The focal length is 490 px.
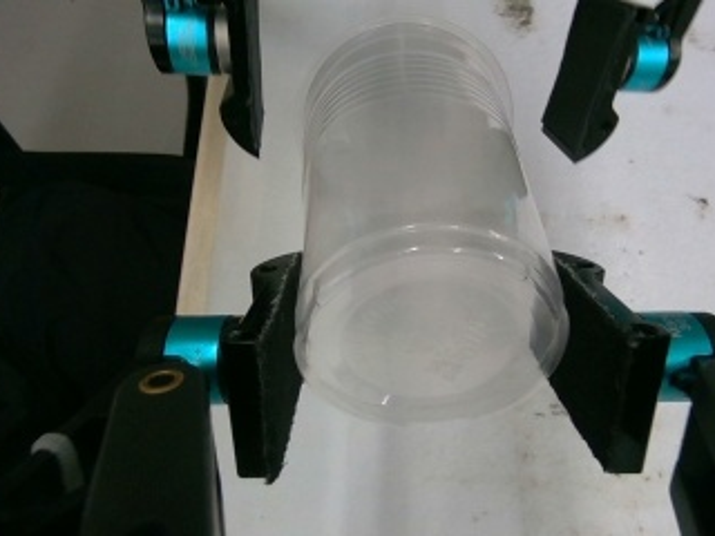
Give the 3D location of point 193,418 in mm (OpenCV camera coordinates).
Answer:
(-21, 19, 63)

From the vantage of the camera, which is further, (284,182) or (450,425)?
(284,182)

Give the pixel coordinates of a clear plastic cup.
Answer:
[423, 278]

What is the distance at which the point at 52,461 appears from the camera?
0.213 ft

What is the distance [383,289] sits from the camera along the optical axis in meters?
0.086

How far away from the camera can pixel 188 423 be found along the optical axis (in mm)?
62

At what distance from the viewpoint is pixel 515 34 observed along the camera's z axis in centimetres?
29.4

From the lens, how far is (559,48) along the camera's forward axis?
29.2cm

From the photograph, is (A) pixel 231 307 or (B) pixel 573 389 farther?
(A) pixel 231 307

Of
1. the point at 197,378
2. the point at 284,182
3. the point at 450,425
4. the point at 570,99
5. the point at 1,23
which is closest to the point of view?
the point at 197,378

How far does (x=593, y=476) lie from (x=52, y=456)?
0.704 ft

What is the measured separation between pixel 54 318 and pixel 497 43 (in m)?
0.347

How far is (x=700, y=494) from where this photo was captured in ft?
0.222

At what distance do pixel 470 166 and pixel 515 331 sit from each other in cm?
3.5

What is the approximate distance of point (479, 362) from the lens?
0.307ft

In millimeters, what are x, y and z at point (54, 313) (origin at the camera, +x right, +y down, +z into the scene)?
(-212, 32, 345)

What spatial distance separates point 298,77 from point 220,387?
0.233m

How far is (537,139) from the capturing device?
26.9 centimetres
